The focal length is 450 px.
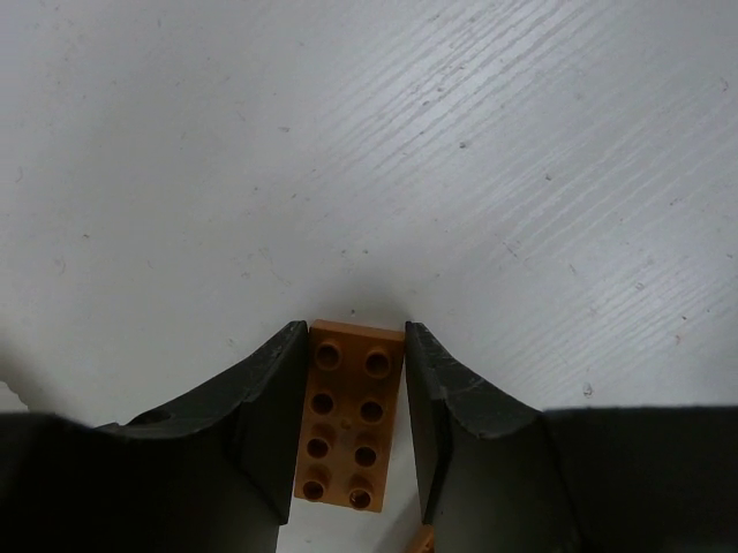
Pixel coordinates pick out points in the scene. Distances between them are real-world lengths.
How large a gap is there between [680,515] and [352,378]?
4.56 inches

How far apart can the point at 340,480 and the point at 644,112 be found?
0.487ft

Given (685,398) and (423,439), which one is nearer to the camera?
(423,439)

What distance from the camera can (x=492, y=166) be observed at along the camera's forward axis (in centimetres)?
14.0

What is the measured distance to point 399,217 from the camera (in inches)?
5.73

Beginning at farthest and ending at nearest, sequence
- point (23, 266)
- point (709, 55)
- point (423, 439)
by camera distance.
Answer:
point (23, 266), point (709, 55), point (423, 439)

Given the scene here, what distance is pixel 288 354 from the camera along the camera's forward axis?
0.114m

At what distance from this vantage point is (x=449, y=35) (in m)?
0.134

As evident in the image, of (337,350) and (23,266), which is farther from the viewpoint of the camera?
(23,266)

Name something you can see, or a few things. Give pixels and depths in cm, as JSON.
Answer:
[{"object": "tan-orange eight-stud brick", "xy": [352, 415], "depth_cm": 14.4}]

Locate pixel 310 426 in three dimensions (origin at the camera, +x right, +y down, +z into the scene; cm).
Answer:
(-2.0, 4.6, 14.5)

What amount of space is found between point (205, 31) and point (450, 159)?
8.7 cm

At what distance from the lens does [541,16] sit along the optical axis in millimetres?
131

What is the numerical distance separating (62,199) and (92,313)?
4.1 centimetres

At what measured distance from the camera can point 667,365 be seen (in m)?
0.145

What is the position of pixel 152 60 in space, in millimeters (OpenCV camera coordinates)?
(-71, -72, 144)

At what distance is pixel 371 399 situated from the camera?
13.9cm

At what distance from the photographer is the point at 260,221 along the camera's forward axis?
0.150 metres
